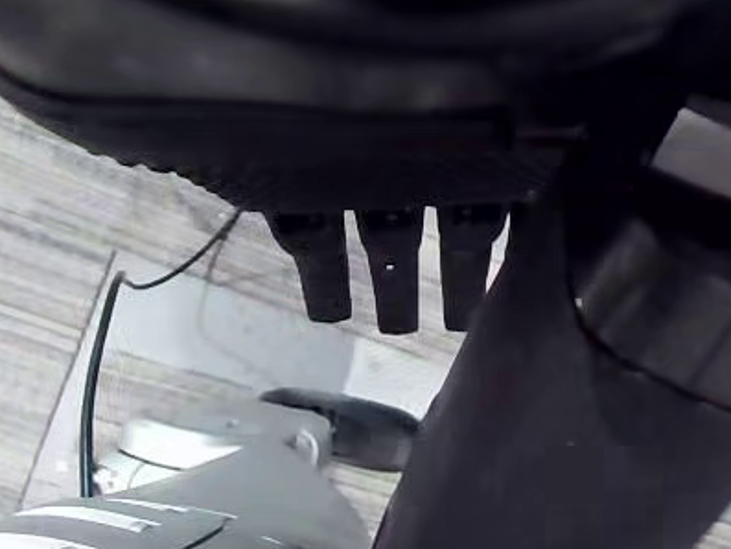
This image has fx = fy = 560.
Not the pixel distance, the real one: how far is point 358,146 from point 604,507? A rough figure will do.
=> 0.05 m
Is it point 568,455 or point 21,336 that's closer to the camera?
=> Point 568,455
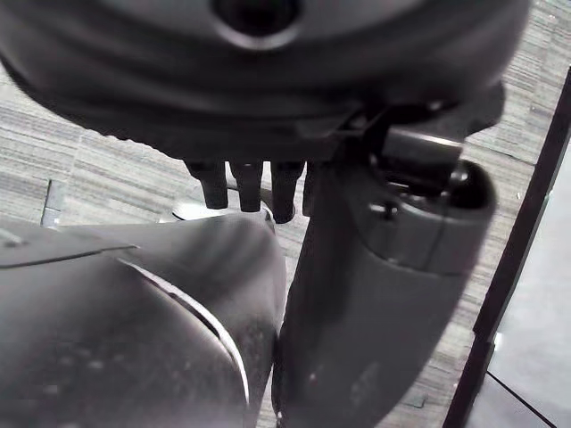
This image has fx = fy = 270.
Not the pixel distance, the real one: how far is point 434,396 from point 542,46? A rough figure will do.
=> 0.94 m
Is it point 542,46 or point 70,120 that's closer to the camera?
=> Point 70,120
